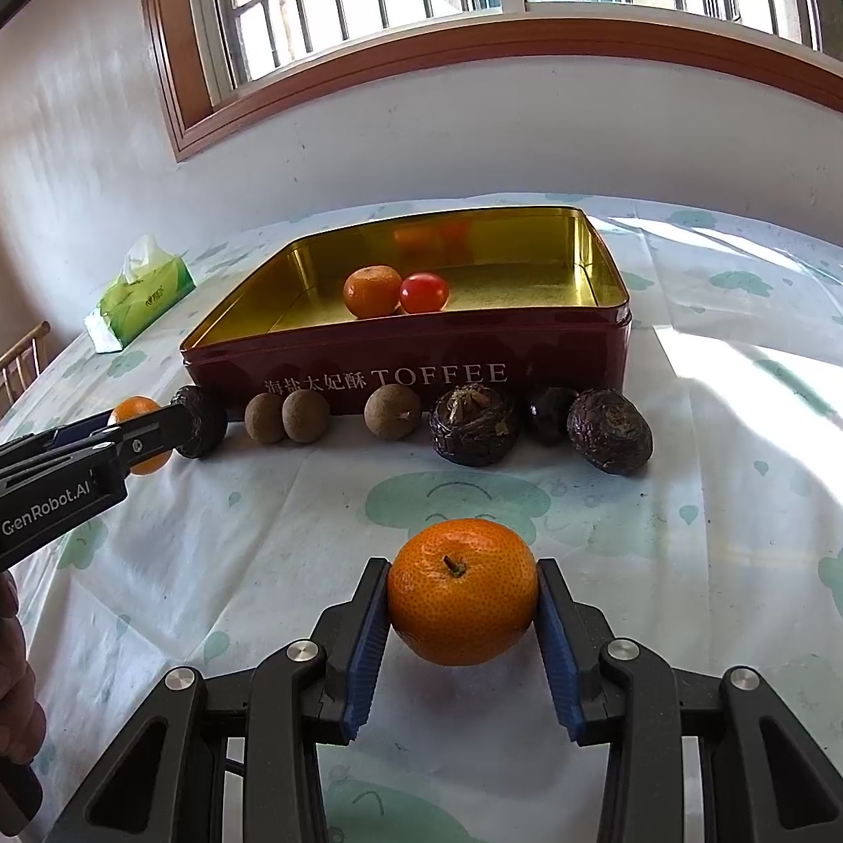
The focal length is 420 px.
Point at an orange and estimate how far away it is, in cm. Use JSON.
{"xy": [462, 583], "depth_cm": 9.7}
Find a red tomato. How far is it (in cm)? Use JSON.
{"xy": [423, 292], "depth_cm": 24.8}
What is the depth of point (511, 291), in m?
0.276
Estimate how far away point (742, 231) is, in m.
0.350
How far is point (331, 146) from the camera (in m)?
0.576
